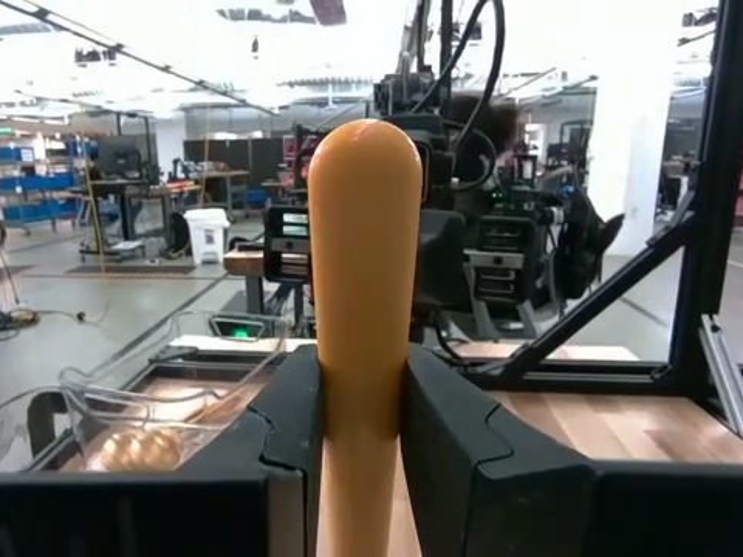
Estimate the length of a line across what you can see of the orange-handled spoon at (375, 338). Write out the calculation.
Actual size ≈ 1.6 cm
Edge pixels: (318, 338), (407, 338)
Apparent size = 407 - 318 = 89 px
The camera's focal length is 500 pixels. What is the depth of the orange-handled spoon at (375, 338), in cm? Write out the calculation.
Distance = focal length * actual size / apparent size = 500 * 1.6 / 89 = 9.0 cm
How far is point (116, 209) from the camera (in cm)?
554.7
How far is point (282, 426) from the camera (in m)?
0.07
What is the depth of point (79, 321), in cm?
379.3
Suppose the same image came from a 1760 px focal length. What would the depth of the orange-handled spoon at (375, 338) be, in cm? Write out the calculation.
Distance = focal length * actual size / apparent size = 1760 * 1.6 / 89 = 31.6 cm
